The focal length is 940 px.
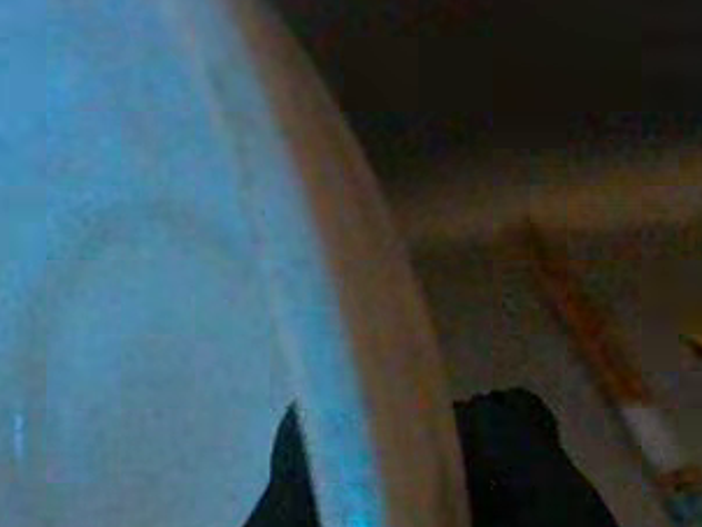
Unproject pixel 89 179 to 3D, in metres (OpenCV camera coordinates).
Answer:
(-0.033, -0.010, 0.117)

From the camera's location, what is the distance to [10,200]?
0.126 metres

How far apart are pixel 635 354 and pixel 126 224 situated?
27.9 cm

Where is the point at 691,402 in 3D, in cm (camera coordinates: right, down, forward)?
(12.4, 5.1, 33.6)

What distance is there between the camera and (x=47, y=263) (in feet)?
0.419

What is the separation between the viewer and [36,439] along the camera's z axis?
135 millimetres

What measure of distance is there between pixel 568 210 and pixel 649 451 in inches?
4.41

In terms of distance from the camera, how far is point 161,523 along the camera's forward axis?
0.122 meters

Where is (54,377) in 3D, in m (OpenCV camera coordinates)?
(-0.043, 0.016, 0.132)

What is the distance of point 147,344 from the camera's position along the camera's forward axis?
0.121 meters

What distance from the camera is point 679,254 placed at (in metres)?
0.375

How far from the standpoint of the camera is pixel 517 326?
384mm

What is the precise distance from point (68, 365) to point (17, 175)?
0.090 ft

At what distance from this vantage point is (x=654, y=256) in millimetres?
380

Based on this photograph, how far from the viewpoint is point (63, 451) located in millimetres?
133
